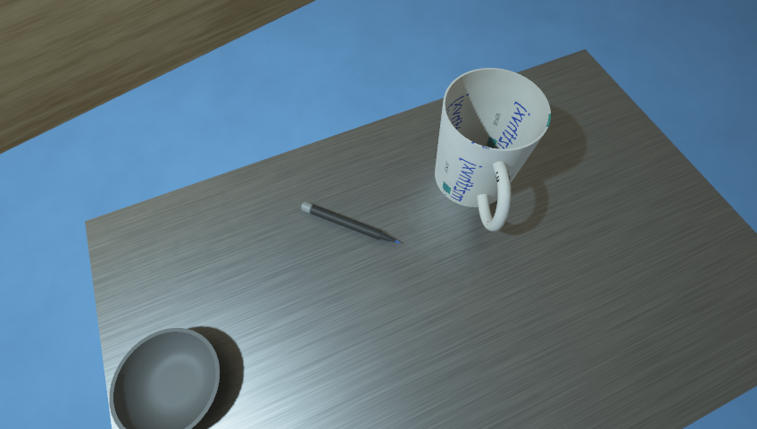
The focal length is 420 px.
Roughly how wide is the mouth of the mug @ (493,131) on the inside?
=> 82 mm
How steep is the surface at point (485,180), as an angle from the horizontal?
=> 87°
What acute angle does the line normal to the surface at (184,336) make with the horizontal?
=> 28°
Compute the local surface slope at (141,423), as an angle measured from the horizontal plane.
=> 52°
